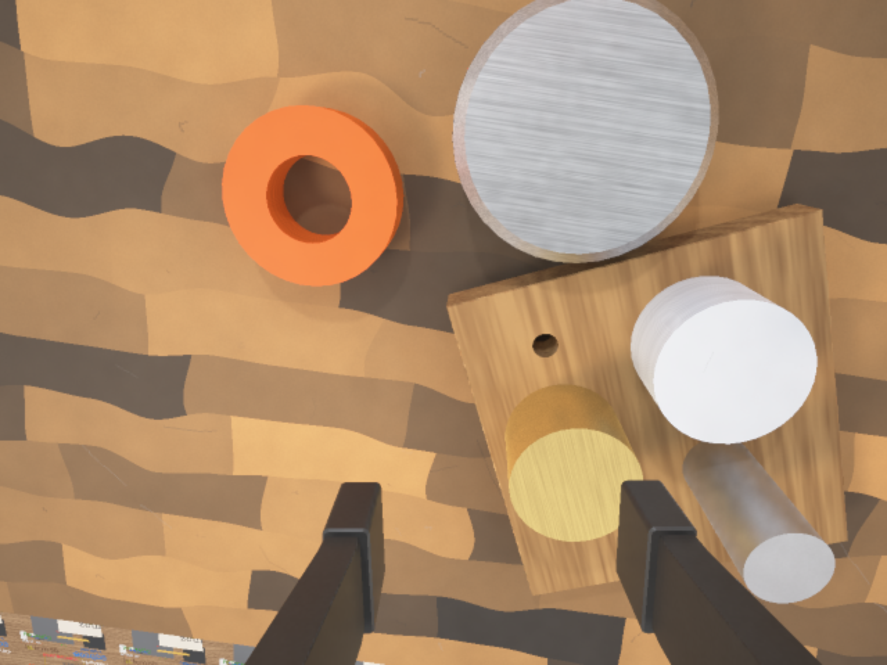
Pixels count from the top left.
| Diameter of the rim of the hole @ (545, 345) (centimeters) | 1 |
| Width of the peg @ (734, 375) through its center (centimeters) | 5 |
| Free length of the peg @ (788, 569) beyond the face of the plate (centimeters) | 6 |
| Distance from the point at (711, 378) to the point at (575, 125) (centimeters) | 9 |
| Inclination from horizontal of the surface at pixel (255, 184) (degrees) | 0 |
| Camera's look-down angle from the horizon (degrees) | 70 |
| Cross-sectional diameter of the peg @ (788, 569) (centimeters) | 3 |
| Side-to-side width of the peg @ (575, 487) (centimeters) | 5 |
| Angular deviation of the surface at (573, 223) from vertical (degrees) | 90 |
